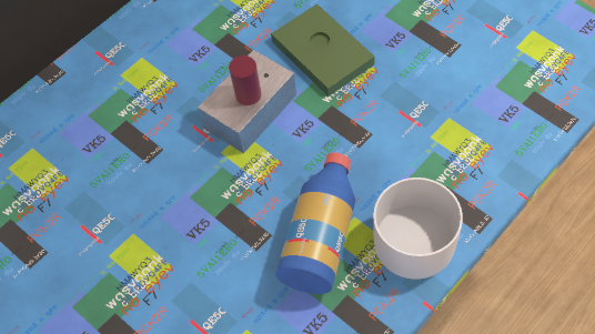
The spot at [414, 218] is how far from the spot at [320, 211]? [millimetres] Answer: Roughly 122 mm
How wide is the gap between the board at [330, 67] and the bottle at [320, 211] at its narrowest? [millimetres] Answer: Roughly 110 mm
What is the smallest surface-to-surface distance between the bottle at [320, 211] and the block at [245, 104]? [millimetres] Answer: Roughly 98 mm
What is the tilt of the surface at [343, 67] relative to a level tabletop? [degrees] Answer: Roughly 0°
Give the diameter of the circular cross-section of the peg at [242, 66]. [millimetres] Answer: Roughly 31 mm
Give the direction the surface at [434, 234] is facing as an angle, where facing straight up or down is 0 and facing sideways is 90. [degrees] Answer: Roughly 0°
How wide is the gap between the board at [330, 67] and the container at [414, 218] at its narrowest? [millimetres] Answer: Roughly 180 mm
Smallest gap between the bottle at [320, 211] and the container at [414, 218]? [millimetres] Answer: Roughly 27 mm
